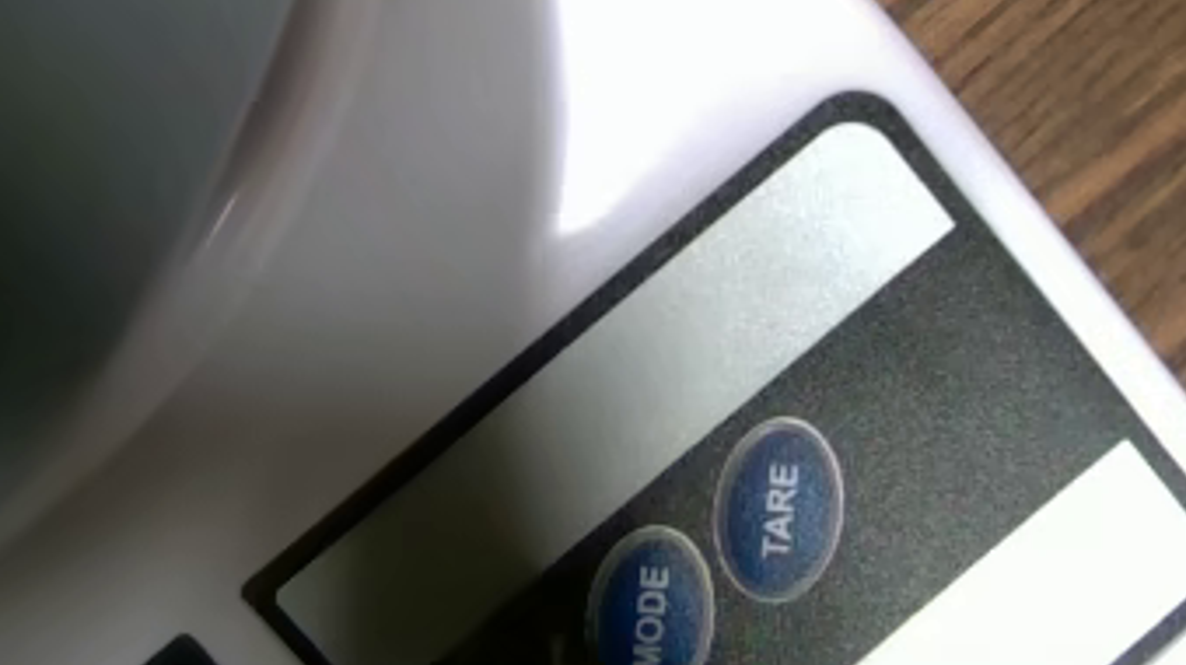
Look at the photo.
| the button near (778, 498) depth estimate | 4 inches. |
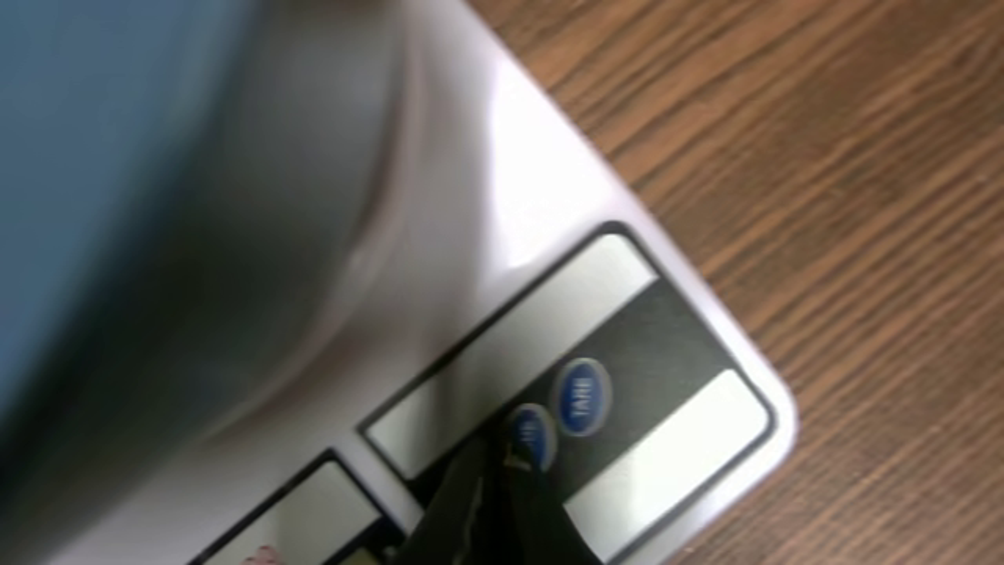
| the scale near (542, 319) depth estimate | 4 inches. |
